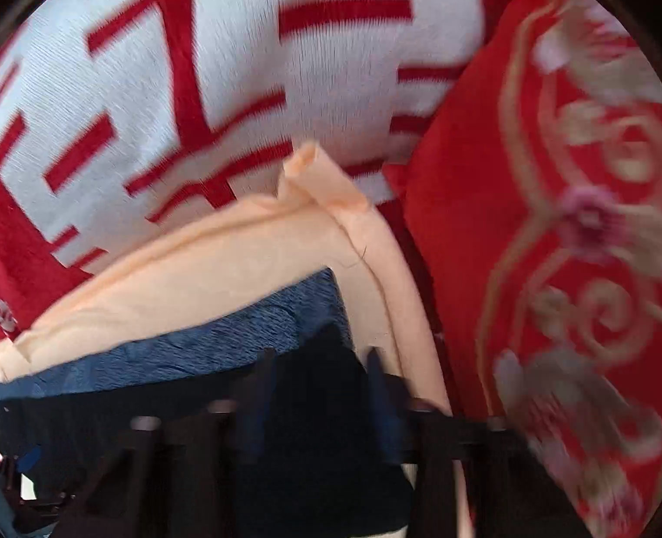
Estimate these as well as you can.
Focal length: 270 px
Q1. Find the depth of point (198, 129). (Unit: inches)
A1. Approx. 4.8in.

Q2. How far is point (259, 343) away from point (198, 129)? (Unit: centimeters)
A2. Approx. 13.7cm.

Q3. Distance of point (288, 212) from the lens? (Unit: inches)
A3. Approx. 7.4in.

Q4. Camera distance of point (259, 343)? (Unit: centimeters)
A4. Approx. 16.3cm.

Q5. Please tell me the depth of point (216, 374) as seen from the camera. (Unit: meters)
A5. Approx. 0.158m.

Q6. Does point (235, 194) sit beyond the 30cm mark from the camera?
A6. No.

